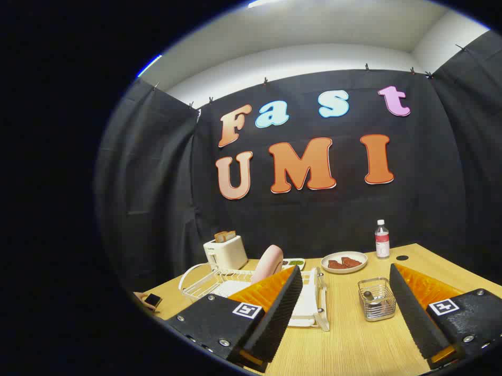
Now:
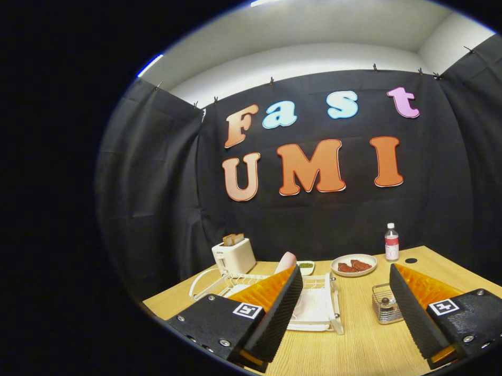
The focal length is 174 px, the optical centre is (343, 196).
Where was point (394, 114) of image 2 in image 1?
[385, 113]
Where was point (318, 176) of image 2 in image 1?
[309, 173]
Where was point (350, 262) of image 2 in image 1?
[340, 260]
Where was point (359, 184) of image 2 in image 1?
[349, 181]
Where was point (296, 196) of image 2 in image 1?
[287, 193]
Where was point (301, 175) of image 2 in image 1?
[292, 173]
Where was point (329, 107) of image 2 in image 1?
[321, 106]
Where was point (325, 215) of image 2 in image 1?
[315, 213]
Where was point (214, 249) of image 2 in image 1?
[205, 245]
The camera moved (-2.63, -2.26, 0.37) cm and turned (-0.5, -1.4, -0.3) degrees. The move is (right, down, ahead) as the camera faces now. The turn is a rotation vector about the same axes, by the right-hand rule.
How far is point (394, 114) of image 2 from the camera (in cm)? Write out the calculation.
In image 1: (385, 113)
Lens distortion: too large to triangulate
Depth by eye ≈ 86.0 cm
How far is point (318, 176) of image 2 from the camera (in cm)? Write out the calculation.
In image 1: (309, 173)
Lens distortion: small
Corrected for the turn = (309, 173) rotated by (0.5, 1.4, 0.3) degrees = (313, 171)
Parallax in x = 313 - 318 = -5 px, too small to triangulate
Depth by eye ≈ 86.5 cm
